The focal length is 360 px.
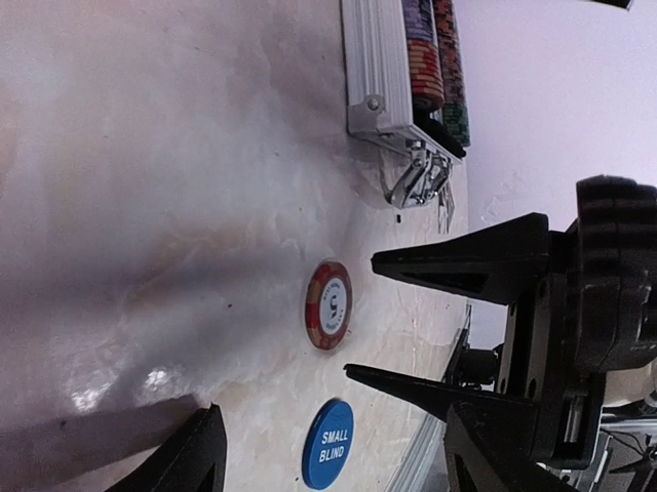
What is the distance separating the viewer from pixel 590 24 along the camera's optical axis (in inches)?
21.31

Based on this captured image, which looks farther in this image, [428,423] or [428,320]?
[428,423]

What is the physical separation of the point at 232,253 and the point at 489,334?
0.79 meters

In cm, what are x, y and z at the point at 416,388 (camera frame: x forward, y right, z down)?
(12.7, 3.2, 5.3)

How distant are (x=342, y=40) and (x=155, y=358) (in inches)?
6.72

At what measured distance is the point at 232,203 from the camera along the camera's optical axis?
0.11 meters

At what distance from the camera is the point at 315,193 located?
15.0 cm

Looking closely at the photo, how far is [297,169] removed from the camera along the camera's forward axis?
13.7 centimetres

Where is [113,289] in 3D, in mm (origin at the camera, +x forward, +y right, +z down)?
(71, -48, 10)

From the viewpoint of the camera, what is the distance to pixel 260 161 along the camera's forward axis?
0.12m

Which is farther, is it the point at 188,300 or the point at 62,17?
the point at 188,300

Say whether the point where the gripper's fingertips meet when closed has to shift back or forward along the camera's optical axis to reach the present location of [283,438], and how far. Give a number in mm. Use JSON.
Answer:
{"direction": "forward", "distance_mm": 38}

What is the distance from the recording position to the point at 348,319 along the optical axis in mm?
179

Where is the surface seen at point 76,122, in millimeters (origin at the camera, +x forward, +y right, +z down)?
(60, -53, -26)

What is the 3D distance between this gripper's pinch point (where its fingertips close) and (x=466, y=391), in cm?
5.3

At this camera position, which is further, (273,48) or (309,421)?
(309,421)

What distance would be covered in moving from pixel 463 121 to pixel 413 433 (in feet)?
1.02

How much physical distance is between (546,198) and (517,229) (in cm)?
65.2

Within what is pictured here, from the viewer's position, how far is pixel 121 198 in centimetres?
7.2

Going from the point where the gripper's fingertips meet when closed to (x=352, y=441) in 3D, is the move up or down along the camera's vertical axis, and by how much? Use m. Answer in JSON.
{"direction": "down", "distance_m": 0.065}

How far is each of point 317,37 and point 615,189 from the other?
14.1 cm

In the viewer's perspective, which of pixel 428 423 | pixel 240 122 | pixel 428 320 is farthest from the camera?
pixel 428 423

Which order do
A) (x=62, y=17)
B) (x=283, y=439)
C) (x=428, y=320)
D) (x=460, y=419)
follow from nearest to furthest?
1. (x=62, y=17)
2. (x=460, y=419)
3. (x=283, y=439)
4. (x=428, y=320)

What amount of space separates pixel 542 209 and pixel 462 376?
385 millimetres

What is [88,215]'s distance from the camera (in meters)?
0.07

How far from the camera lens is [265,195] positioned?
0.12m

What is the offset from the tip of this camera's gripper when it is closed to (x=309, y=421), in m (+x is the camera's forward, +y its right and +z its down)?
(0.056, -0.010, 0.028)
